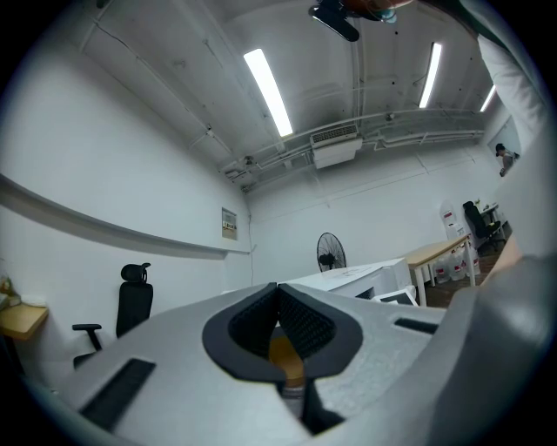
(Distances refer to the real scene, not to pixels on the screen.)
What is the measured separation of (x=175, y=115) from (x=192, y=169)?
0.857m

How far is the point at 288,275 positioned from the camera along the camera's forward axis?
2437mm

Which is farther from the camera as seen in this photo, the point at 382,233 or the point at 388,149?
the point at 388,149

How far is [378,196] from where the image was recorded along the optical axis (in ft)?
7.443

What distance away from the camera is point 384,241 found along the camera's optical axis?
2.051m

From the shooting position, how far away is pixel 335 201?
100.11 inches

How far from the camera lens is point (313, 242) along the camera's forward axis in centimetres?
248.0

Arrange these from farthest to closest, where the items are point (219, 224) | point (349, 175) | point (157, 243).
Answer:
point (349, 175)
point (219, 224)
point (157, 243)

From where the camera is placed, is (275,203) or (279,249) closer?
(279,249)

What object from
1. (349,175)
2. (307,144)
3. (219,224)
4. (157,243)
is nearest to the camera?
(157,243)

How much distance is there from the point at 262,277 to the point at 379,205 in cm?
280.0

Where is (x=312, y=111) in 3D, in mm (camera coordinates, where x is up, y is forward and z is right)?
(1960, 1933, 639)

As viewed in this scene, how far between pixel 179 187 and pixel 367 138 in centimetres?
328.9

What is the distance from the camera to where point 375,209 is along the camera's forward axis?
2237mm

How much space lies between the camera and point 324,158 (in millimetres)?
2379

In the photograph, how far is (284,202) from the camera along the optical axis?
9.515 feet

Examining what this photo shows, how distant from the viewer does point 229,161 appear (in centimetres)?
232.5

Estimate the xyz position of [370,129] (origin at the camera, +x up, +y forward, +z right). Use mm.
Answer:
(1893, 2065, 1932)

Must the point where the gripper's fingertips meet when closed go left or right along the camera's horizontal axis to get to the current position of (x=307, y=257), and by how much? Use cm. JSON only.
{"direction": "right", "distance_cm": 57.2}

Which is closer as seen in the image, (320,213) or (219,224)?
(219,224)

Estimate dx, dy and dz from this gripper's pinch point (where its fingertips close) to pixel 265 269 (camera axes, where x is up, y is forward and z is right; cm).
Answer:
(-97.9, 250.6, -26.9)

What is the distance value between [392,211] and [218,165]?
3563 mm

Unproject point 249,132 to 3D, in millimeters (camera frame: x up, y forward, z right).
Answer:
(1563, 2067, -505)

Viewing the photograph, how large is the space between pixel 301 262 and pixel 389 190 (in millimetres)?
2372

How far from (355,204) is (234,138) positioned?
264.1 centimetres

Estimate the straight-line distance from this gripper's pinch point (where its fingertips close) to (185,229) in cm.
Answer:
175.4

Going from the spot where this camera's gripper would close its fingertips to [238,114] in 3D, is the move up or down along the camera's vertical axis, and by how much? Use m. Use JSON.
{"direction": "up", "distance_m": 1.738}
